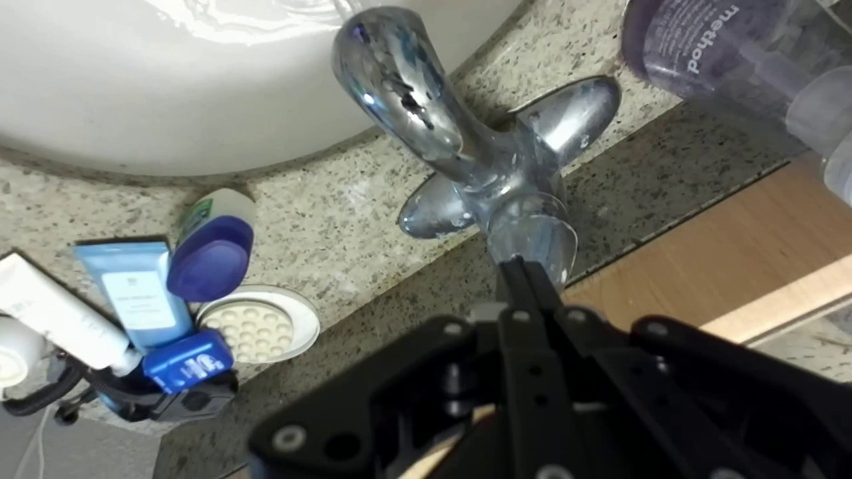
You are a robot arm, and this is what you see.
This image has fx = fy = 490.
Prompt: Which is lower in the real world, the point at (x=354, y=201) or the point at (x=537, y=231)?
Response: the point at (x=354, y=201)

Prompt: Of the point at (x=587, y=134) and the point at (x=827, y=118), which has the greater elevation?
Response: the point at (x=827, y=118)

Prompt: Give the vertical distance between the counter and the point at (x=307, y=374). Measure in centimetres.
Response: about 2.8 cm

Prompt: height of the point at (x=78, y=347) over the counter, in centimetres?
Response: about 2.3 cm

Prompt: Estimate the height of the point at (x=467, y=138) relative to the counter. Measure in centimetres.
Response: about 7.3 cm

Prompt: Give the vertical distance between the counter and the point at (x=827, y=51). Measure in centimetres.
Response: about 8.9 cm

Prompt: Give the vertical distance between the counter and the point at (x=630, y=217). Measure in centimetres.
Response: about 5.6 cm

